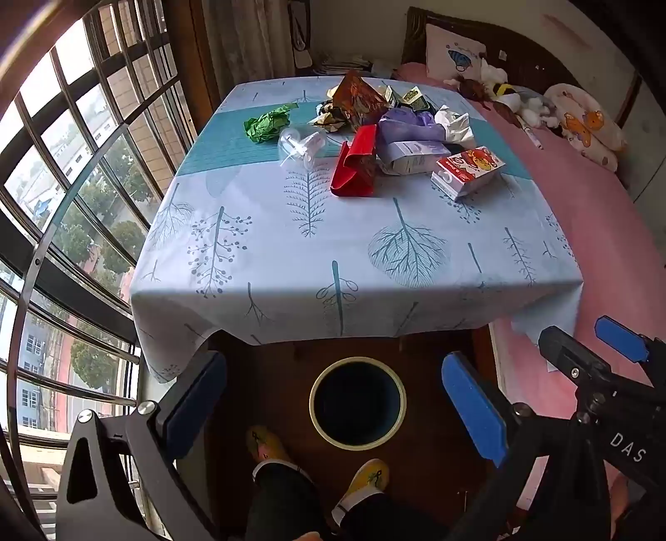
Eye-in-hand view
closer to camera: point (326, 496) or point (288, 289)? Use a full sentence.
Out of point (326, 496) and point (288, 289), closest to the camera is point (288, 289).

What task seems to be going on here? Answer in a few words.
Clearing rubbish off a table

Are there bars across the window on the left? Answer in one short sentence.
Yes, there are bars across the window.

depth from camera for point (231, 120)
Roughly is fine. Use a full sentence.
From the lens, point (231, 120) is about 42 cm away.

What is the depth value of the leaf-print tablecloth at (258, 258)? Roughly is fine. Use a full sentence.
The picture puts the leaf-print tablecloth at (258, 258) at a depth of 27 cm.

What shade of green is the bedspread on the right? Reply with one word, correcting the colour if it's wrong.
Pink

